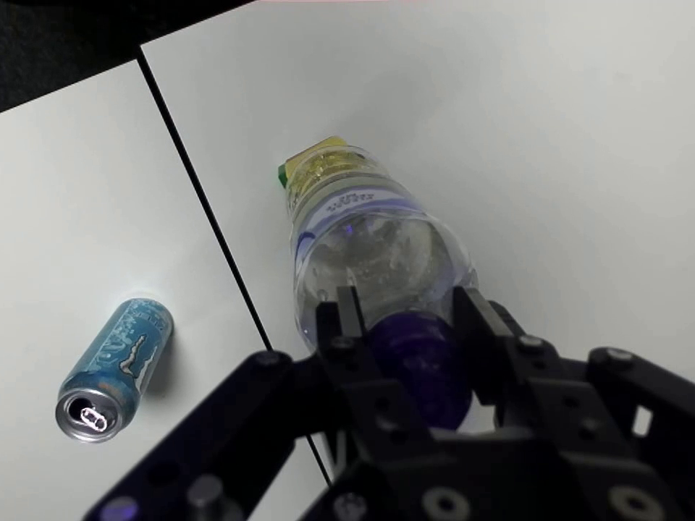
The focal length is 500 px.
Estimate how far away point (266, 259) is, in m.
0.54
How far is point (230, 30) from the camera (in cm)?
45.9
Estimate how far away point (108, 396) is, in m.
0.40
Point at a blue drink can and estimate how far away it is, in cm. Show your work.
Location: (103, 388)
Opposite edges: (83, 354), (146, 385)
Span in pixels = sqrt((146 - 83)^2 + (385 - 354)^2) = 70 px
Real span: about 6.0 cm
Distance from the camera = focal length * real span / span in pixels = 500 * 6.0 / 70 = 42.9 cm
